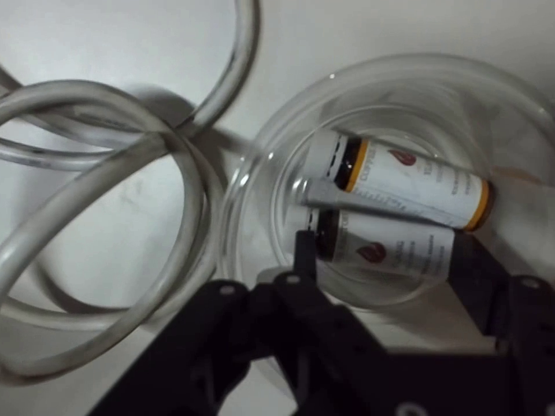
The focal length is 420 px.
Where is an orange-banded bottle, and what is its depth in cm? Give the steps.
Position in the image: (422, 188)
Opposite edges: (389, 211), (408, 151)
Size in pixels = √((408 - 389)² + (211 - 151)²) = 63 px
Real size ≈ 2.6 cm
Distance = focal length · real size / size in pixels = 420 · 2.6 / 63 = 17.3 cm
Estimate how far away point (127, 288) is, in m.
0.212
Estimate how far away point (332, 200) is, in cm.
17.8
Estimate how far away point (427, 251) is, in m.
0.171
